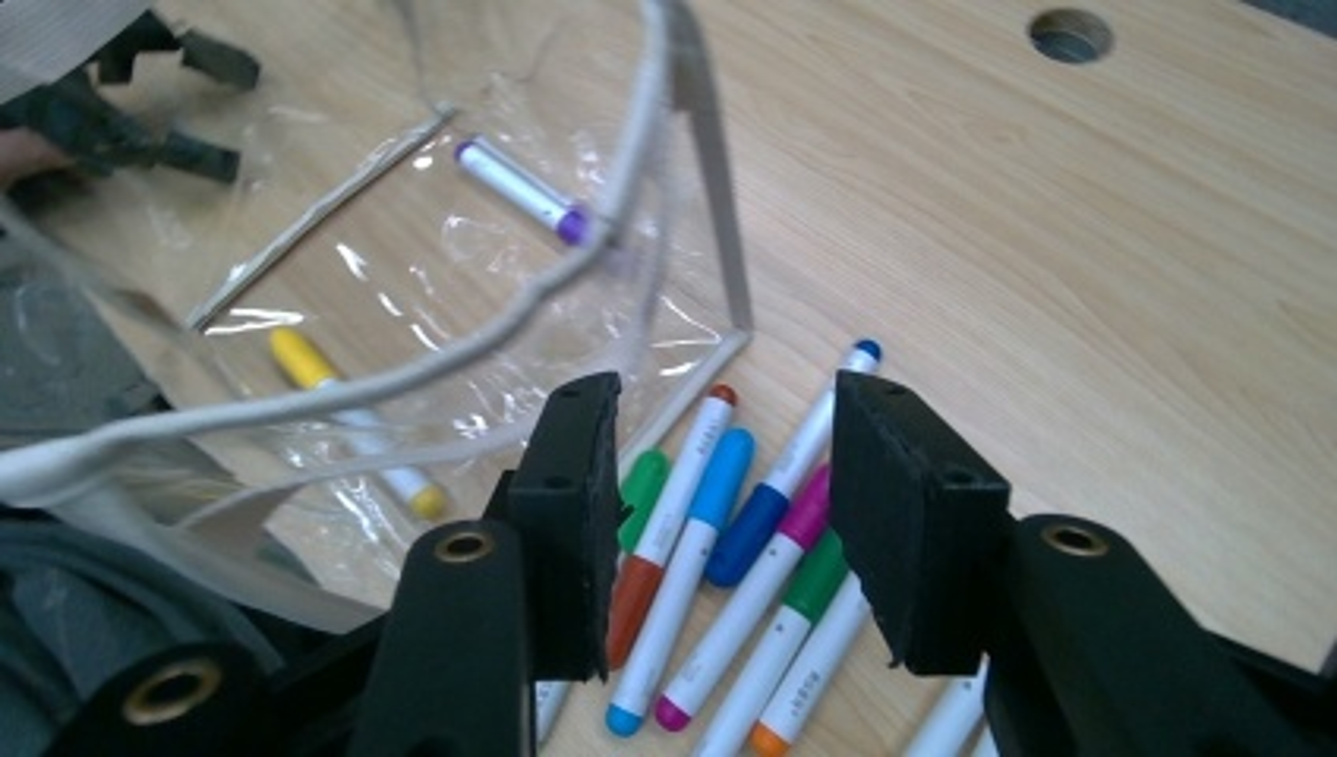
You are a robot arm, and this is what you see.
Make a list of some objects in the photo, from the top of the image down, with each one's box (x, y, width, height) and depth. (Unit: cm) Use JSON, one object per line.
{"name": "clear plastic bag", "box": [0, 0, 750, 631], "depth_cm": 39.0}
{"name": "purple marker", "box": [454, 136, 133, 110], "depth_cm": 39.1}
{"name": "yellow marker", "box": [271, 328, 177, 192], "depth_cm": 35.3}
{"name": "blue marker", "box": [706, 341, 177, 246], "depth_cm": 28.9}
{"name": "orange marker", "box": [605, 385, 133, 284], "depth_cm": 28.5}
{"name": "blue marker", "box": [605, 429, 149, 309], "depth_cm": 29.6}
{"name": "green marker", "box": [618, 448, 54, 107], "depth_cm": 30.3}
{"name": "purple marker", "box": [656, 464, 173, 268], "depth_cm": 26.7}
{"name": "green marker", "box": [697, 530, 151, 224], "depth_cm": 28.2}
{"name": "orange marker", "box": [750, 571, 120, 186], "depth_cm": 26.4}

